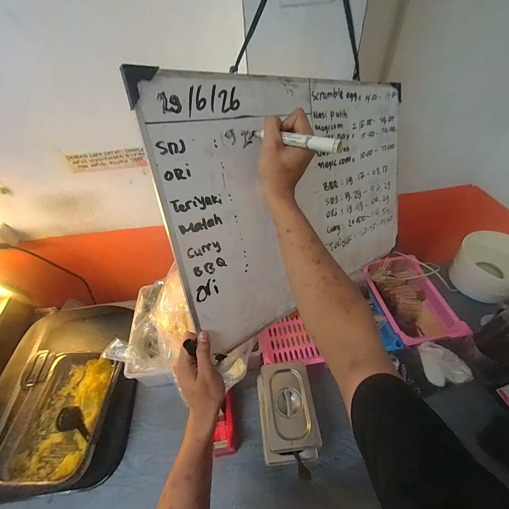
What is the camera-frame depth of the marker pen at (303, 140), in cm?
33.2
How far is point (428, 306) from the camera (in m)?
0.778
